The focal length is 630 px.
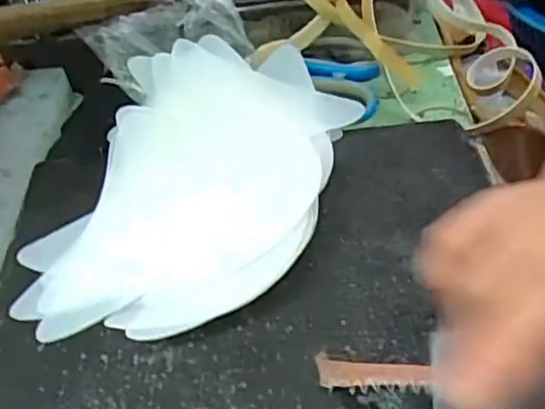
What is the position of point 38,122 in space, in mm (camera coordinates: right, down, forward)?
(-177, -62, 481)

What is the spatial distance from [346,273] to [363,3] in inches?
10.04

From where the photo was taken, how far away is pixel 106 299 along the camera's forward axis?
1.160 ft

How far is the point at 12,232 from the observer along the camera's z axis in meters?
0.398

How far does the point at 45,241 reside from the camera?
0.392 metres

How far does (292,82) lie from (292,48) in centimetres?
4.4

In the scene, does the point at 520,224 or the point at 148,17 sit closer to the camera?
the point at 520,224

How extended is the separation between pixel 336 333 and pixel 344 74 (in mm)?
231

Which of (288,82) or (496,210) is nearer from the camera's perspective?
(496,210)

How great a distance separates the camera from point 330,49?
0.532 m

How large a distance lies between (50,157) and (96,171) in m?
0.051

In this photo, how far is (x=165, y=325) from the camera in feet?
1.074

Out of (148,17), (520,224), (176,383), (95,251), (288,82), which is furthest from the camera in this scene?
(148,17)

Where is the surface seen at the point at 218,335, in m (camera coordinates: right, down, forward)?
(-0.028, 0.069, 0.336)

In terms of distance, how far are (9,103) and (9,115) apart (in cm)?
1.6

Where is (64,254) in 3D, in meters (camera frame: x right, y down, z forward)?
(-0.126, 0.030, 0.384)

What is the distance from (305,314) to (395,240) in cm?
7.2

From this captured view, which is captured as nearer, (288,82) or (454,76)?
(288,82)

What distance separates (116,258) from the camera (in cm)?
37.2

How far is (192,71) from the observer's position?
45.9 cm

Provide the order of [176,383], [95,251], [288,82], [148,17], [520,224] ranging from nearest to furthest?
[520,224]
[176,383]
[95,251]
[288,82]
[148,17]

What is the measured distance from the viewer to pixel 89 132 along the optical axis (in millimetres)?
466

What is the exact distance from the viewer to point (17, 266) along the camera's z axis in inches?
15.04
